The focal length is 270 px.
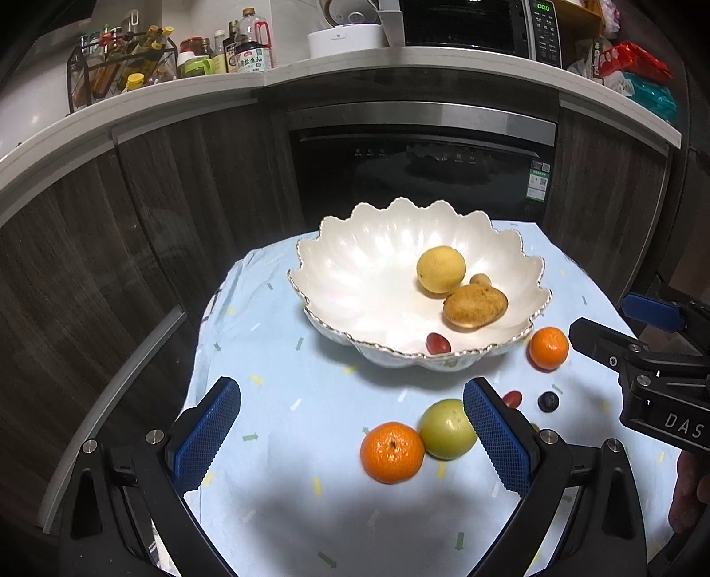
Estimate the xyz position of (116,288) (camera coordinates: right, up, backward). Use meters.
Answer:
(-0.360, 0.020, -0.303)

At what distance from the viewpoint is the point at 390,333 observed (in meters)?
0.277

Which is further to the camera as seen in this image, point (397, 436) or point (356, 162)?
point (356, 162)

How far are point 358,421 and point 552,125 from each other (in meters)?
0.582

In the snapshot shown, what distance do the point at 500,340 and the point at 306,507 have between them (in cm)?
22.1

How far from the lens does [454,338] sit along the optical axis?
0.263 m

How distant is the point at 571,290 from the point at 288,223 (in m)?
0.669

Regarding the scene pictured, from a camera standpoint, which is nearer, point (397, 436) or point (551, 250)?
point (397, 436)

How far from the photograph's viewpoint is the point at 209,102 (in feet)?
1.179

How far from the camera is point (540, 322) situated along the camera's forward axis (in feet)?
0.883

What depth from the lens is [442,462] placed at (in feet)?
0.583

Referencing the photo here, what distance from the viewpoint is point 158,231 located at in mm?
359

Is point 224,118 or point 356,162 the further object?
point 356,162

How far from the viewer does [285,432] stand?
0.207 m

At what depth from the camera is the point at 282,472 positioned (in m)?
0.180

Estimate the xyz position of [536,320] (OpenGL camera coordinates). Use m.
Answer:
(0.222, -0.022, -0.273)

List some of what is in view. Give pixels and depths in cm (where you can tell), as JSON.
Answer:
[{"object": "dark built-in dishwasher", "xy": [422, 173], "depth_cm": 51.6}, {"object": "green fruit", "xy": [446, 428], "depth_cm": 16.6}, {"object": "lemon", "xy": [440, 270], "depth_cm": 28.6}, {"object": "white scalloped bowl", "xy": [355, 270], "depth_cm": 35.0}, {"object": "microwave", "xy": [479, 26]}, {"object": "large potato", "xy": [475, 306], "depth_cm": 25.1}]
